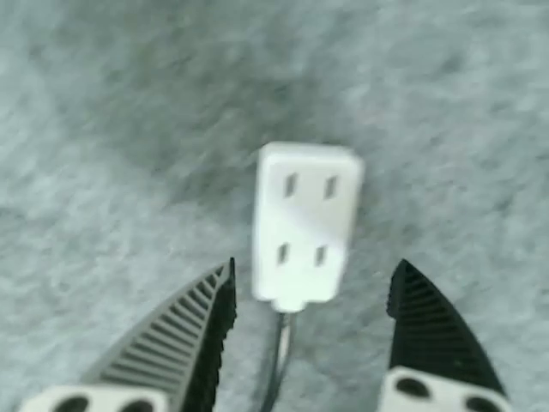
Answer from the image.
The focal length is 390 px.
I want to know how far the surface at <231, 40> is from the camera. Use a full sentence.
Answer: The range from the camera to the surface at <231, 40> is 12.1 cm.
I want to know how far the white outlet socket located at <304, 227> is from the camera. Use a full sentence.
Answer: The range from the camera to the white outlet socket located at <304, 227> is 12.4 cm.
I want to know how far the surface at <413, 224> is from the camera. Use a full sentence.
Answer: The range from the camera to the surface at <413, 224> is 14.3 cm.
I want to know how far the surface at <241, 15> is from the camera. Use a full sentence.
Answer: The range from the camera to the surface at <241, 15> is 11.9 cm.
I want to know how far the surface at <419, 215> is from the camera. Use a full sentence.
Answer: The range from the camera to the surface at <419, 215> is 14.1 cm.
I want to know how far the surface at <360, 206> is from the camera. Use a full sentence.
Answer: The range from the camera to the surface at <360, 206> is 14.0 cm.
